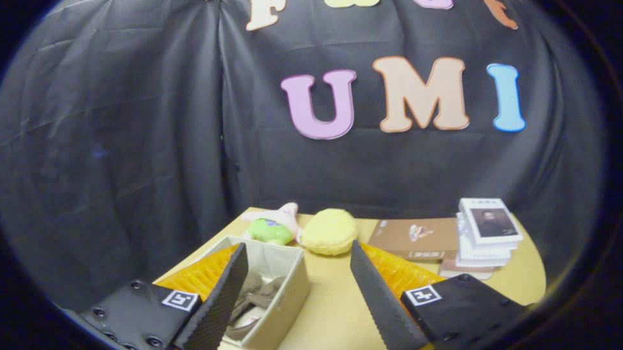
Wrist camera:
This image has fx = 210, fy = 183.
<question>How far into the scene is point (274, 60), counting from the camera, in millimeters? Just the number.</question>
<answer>786</answer>
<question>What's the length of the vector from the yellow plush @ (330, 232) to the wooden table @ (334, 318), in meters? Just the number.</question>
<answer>0.269</answer>
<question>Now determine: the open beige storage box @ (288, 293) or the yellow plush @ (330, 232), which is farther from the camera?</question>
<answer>yellow plush</answer>
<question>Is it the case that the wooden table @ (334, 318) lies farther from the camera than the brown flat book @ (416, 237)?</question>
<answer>No</answer>
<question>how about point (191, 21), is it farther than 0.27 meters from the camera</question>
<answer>Yes</answer>
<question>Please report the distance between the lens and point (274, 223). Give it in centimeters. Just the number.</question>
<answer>60.1</answer>
